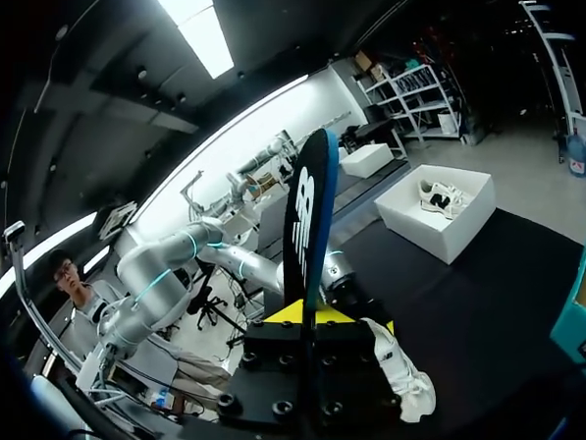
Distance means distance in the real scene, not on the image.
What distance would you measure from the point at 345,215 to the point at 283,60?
445.2 cm

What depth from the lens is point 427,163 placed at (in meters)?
2.582

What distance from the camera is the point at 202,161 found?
14.066ft

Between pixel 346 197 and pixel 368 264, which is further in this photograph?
pixel 346 197

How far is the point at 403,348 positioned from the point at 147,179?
5.669m

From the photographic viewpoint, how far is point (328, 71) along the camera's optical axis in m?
3.967

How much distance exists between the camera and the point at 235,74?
3488 millimetres

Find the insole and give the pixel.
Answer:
[307, 213]

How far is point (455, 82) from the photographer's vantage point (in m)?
1.838

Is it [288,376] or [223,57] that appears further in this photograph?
[223,57]

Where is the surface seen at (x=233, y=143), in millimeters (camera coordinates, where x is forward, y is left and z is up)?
(4249, 1353, 1688)

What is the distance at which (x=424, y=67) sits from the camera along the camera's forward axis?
76.85 inches

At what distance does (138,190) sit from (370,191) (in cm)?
544.3

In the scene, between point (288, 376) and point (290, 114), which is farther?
point (290, 114)

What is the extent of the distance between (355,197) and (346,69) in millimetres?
4513

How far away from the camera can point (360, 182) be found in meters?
1.449

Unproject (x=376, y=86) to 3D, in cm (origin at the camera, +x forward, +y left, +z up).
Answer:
(359.8, -177.0, 297.4)

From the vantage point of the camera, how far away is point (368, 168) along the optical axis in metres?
1.432
